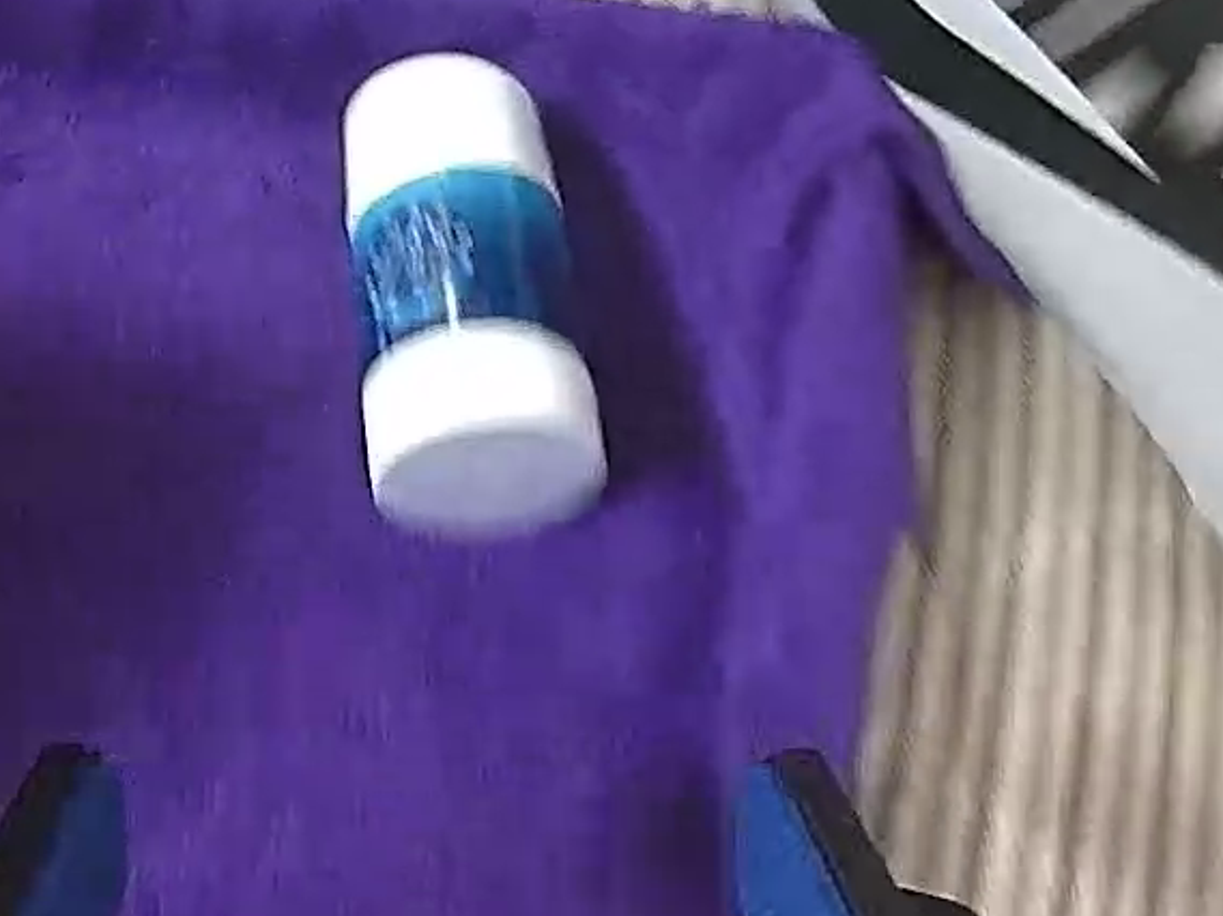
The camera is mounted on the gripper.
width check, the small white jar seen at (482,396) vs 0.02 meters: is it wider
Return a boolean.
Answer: True
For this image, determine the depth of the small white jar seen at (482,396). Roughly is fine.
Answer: Roughly 7 inches.
